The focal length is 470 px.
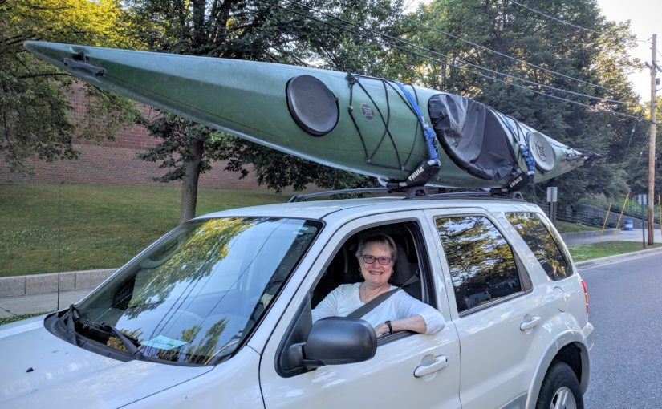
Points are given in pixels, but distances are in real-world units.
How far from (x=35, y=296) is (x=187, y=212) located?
530 centimetres

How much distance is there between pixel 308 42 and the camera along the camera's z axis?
11.8 metres

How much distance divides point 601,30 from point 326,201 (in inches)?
1087

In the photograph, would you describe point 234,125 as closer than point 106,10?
Yes

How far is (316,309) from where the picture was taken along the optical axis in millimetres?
2443

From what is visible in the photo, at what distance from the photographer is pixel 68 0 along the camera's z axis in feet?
37.9

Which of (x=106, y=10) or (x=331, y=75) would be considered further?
(x=106, y=10)

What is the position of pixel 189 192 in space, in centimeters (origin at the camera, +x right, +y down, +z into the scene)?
(-388, -34, 1293)

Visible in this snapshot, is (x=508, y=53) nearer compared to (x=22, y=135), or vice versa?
(x=22, y=135)

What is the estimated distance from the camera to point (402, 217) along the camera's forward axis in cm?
239

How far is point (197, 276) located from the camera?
7.41ft

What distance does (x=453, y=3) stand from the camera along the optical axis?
2578 centimetres

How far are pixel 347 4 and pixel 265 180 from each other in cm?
536

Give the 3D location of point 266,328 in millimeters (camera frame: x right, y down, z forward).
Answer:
(-235, 453, 1720)

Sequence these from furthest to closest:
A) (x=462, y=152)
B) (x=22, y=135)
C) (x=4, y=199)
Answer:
(x=4, y=199) → (x=22, y=135) → (x=462, y=152)

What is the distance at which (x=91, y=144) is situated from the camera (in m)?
23.7

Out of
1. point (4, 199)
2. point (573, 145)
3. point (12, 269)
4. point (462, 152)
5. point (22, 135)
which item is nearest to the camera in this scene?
point (462, 152)

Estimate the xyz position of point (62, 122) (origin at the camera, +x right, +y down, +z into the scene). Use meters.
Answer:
(-7.93, -2.43, 13.88)

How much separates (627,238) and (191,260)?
30.2 m

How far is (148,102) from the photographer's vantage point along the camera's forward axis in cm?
306

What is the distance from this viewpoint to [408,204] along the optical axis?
254cm

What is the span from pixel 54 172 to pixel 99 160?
2191mm

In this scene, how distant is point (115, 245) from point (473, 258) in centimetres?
1139
